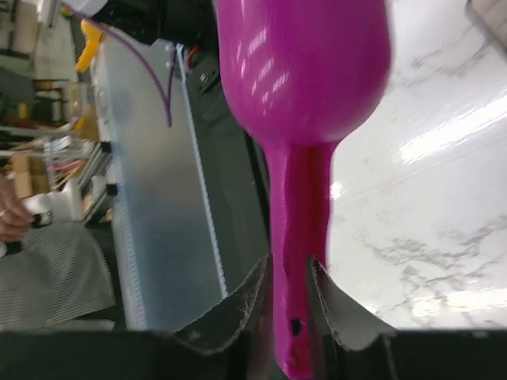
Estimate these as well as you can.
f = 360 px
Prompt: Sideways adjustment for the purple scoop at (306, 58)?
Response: Right 0.6 centimetres

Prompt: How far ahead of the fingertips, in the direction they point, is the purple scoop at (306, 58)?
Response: 1.7 centimetres

